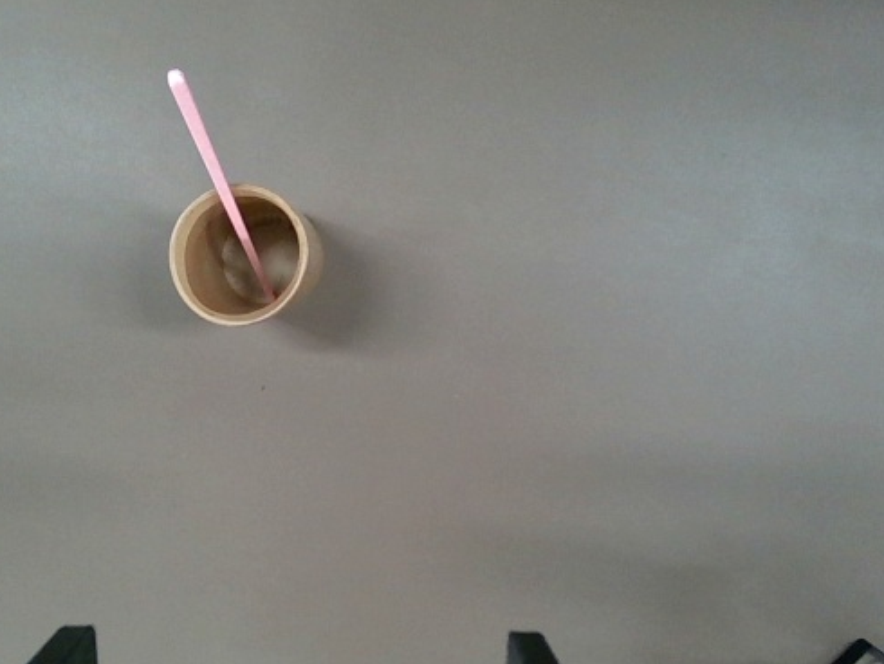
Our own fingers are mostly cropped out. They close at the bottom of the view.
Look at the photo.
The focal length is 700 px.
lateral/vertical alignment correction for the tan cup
Left by 0.085 m; up by 0.114 m.
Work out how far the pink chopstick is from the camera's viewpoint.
Roughly 0.327 m.
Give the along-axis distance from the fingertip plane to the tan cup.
Roughly 0.325 m.
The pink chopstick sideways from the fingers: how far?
Left by 0.070 m.
